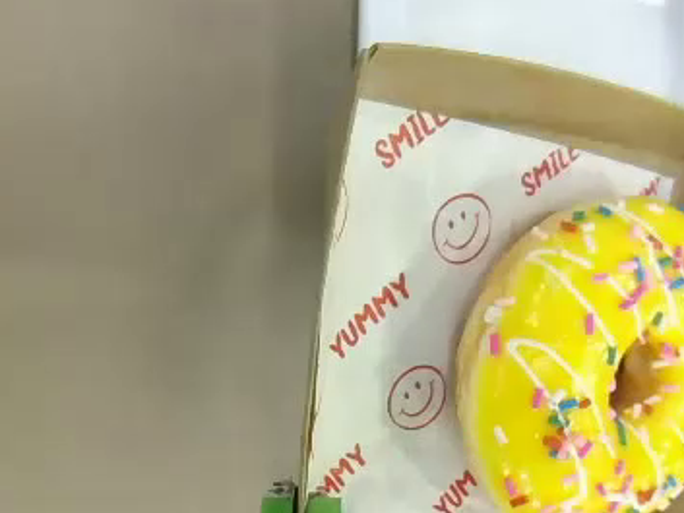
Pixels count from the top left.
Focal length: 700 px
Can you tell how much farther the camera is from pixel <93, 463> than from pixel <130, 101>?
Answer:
4.5 cm
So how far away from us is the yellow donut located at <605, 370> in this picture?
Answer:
14.9 cm
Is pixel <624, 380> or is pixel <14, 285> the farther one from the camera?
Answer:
pixel <14, 285>
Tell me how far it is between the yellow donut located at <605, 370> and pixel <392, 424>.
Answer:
5.2 cm
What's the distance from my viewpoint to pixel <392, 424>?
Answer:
16.4 cm
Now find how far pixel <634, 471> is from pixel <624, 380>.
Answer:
2.3 cm
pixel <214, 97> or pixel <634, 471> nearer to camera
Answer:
pixel <634, 471>
